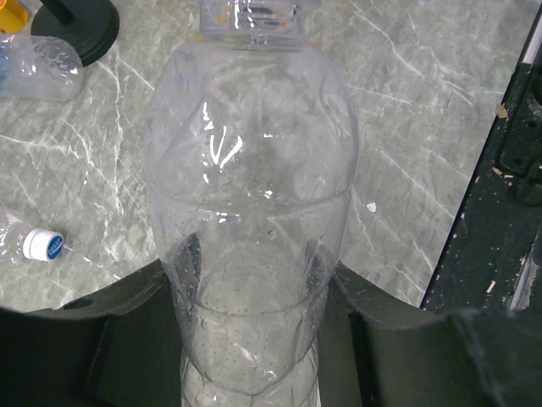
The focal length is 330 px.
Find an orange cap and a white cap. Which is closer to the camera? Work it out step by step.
Orange cap: at (19, 19), depth ≈ 42.2 cm
White cap: at (42, 245), depth ≈ 32.0 cm
Comparison: 32.0 < 42.2
Closer: white cap
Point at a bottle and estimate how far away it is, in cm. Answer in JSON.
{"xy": [23, 241], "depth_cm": 32.3}
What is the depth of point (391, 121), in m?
0.33
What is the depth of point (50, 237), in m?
0.32
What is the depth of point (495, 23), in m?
0.34
